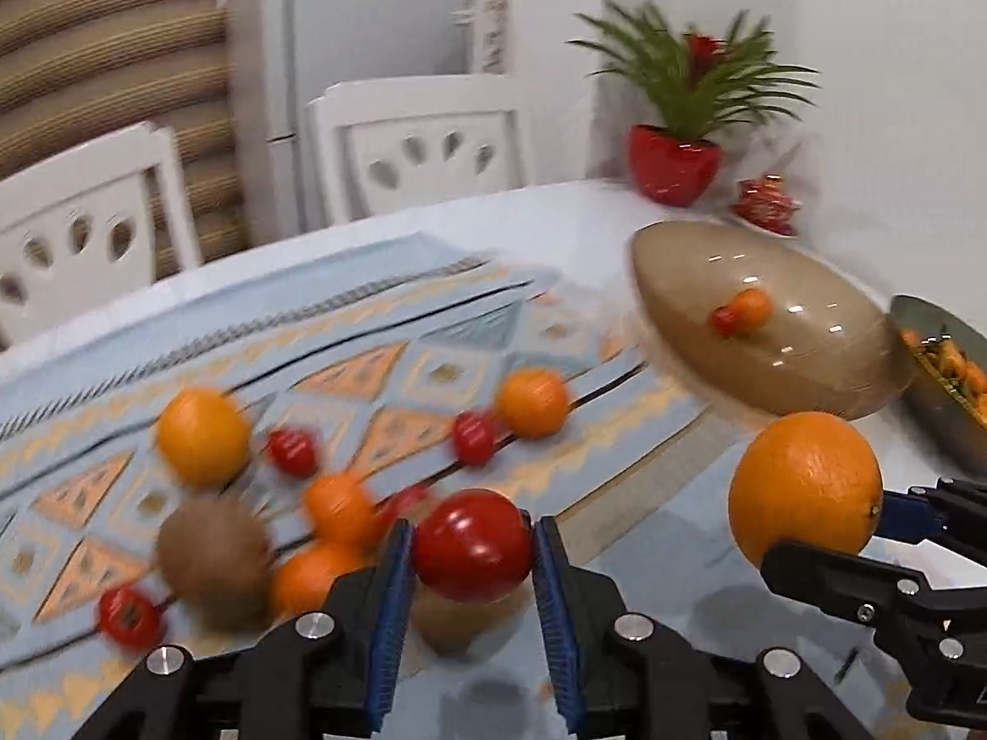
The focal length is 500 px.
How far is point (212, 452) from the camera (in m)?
0.235
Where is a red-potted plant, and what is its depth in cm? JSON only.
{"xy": [674, 160], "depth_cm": 63.0}
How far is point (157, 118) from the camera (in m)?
1.163
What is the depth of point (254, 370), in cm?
32.0
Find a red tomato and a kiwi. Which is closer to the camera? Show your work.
Red tomato: at (472, 544), depth ≈ 10.8 cm
Kiwi: at (213, 552), depth ≈ 18.1 cm
Depths: 10.8 < 18.1
Closer: red tomato
